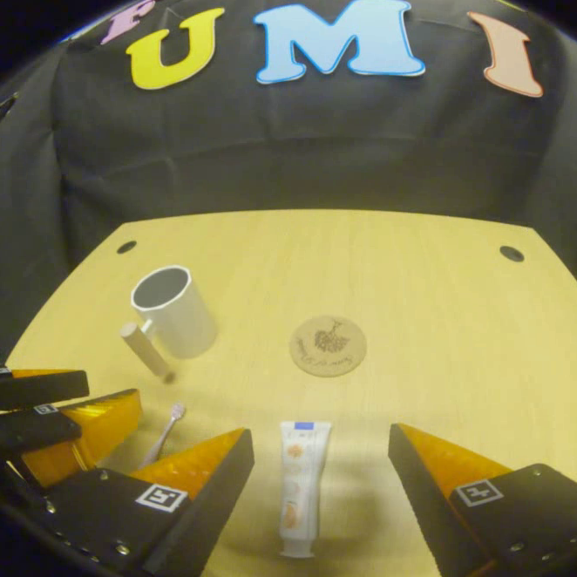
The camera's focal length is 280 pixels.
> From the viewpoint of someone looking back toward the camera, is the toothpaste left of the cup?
Yes.
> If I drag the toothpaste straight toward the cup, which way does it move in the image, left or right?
Left.
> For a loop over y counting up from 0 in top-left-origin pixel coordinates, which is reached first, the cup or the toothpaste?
The cup.
